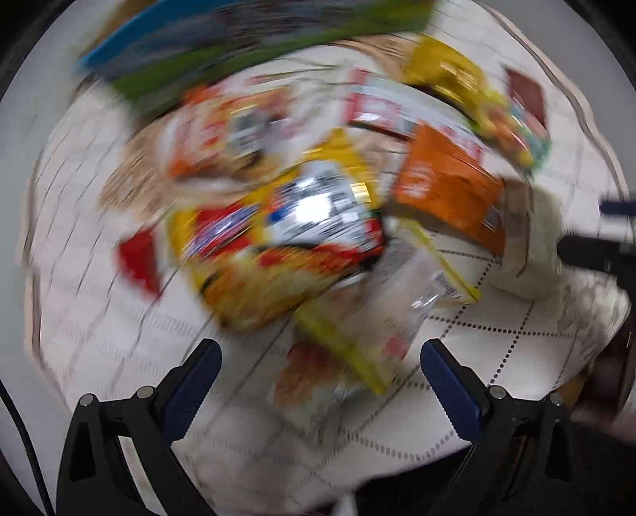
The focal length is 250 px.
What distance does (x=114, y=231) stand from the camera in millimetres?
149

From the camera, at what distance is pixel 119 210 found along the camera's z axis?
0.148 m

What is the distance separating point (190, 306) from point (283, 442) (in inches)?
4.76

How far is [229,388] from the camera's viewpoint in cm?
15.5

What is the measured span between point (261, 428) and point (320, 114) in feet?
0.754

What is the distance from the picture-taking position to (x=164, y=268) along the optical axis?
0.153 meters

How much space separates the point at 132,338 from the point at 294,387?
0.139 metres

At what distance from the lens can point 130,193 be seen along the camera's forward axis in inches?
5.85

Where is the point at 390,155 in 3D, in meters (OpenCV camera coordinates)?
(0.046, -0.074, 0.143)

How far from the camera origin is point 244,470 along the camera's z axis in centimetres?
14.7

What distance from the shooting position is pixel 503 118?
0.401ft

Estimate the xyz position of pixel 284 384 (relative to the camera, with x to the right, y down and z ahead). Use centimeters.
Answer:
(-2.3, 7.7, 14.9)

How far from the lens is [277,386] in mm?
150

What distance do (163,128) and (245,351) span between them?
0.613 feet

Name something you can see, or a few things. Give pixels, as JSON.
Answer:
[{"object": "clear yellow-edged packet", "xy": [381, 321]}, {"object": "yellow noodle pack", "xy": [277, 246]}]
